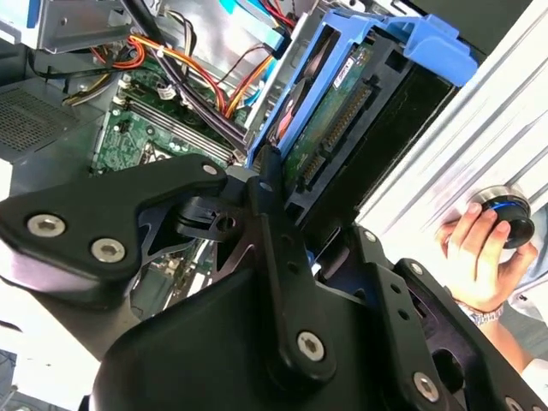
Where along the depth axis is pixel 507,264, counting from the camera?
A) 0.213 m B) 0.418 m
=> B
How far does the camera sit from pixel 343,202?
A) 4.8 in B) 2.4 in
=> A
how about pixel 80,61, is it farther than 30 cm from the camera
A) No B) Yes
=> B
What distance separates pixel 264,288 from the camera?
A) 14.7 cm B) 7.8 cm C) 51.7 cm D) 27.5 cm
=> B
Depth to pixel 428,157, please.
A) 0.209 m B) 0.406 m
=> B
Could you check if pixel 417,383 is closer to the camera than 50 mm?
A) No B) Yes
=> A
